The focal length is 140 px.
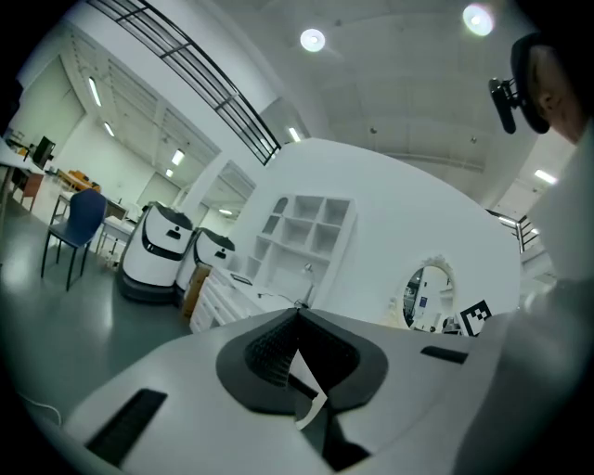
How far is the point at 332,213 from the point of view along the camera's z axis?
1553mm

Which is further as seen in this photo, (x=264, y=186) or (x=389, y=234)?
(x=264, y=186)

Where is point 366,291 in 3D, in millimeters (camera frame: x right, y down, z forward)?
(606, 460, 1093)

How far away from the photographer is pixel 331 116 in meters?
3.833

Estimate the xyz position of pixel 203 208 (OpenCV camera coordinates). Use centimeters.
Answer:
(-470.7, -155.2, 635.9)

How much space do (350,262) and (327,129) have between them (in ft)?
16.418

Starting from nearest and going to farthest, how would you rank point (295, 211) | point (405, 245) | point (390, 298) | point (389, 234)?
point (390, 298) → point (405, 245) → point (389, 234) → point (295, 211)

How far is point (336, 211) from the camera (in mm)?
1535

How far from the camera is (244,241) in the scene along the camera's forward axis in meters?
2.153

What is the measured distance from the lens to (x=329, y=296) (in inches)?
48.20

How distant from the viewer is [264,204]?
7.597ft

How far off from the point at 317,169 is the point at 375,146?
387.8cm

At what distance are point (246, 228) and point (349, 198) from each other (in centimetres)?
169.2

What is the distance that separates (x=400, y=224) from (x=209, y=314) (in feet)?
6.365

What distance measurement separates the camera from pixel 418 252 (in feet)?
3.250

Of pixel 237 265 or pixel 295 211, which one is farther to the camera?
pixel 237 265

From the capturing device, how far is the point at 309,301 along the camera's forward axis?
120.3 centimetres

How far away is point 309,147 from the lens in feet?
8.127

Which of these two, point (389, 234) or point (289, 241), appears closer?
point (389, 234)

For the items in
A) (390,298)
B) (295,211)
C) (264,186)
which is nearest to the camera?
(390,298)

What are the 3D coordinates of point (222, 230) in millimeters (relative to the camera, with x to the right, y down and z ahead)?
(-3650, -397, 6508)

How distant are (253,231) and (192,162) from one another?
3184 millimetres

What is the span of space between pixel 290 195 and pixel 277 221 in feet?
1.213
